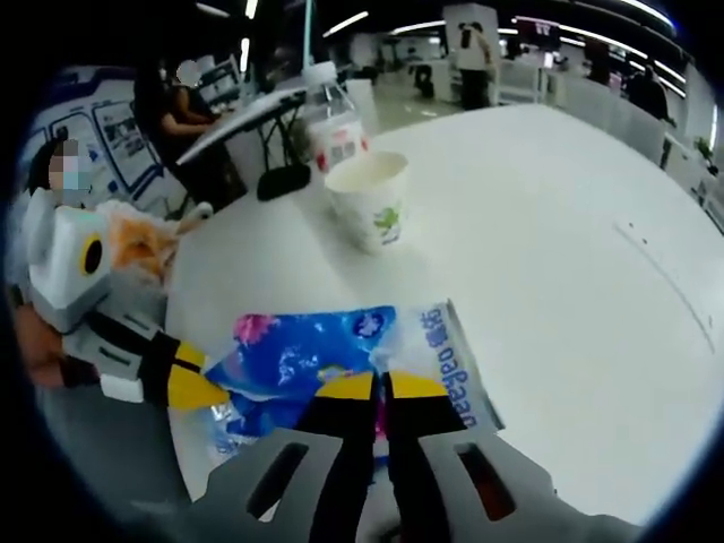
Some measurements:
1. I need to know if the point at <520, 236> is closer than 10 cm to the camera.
no
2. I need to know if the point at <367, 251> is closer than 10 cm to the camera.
no
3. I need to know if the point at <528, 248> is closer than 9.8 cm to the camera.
no
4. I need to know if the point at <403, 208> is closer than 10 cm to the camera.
no
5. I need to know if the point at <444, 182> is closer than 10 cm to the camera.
no
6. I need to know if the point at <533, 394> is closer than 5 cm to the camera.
no
